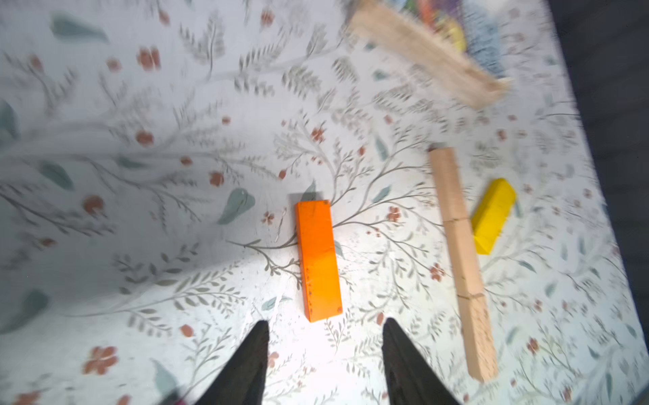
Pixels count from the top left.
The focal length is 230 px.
Operator: If you scanned the image starting at its right edge, which would you reach last, the yellow block at <487, 221> or the orange block at <321, 283>?
Robot: the orange block
Operator: A cursor meant for the tan block at <474, 314> was placed on the orange block at <321, 283> by mistake. Which direction, as seen in this photo, corrects it: right or left?
Robot: right
Operator: Going by the picture, should the yellow block at <487, 221> be shifted right or left to make it less off-centre?
Robot: left
Operator: Bucketing x into two bins where bin 0 is the right half, which does the tan block at <474, 314> fall in, column 0 or column 1?
Robot: column 0
